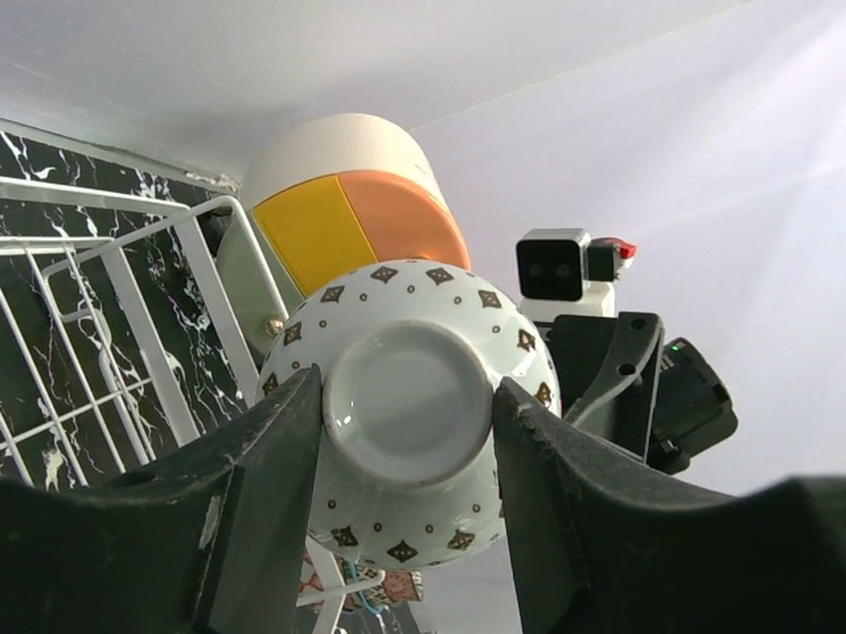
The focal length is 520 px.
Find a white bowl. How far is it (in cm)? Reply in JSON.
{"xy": [413, 340], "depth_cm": 14.6}
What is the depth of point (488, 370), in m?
0.152
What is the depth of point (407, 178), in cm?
44.9
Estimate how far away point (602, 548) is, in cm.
6.3
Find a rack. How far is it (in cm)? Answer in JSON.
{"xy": [77, 197], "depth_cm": 21.9}
